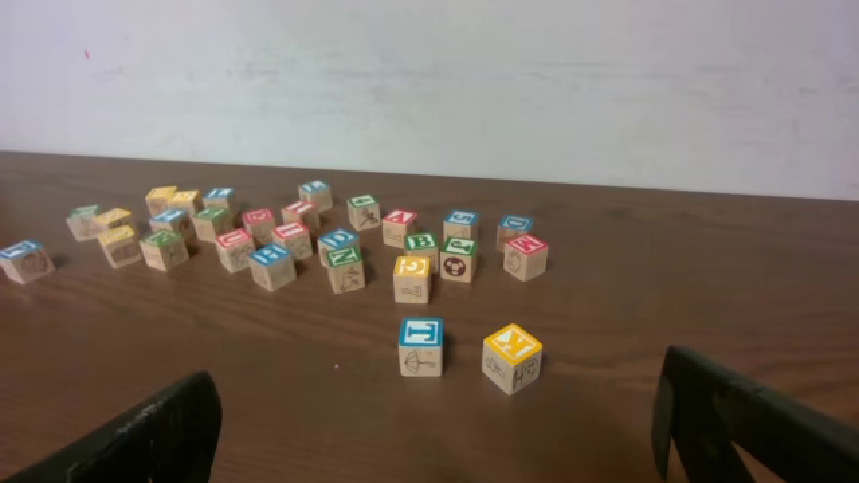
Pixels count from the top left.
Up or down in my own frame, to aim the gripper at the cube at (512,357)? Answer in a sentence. It's down.
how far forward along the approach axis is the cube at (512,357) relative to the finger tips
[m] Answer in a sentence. I'd say 0.160 m.
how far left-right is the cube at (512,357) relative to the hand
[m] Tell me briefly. About 0.057 m to the right, I think.
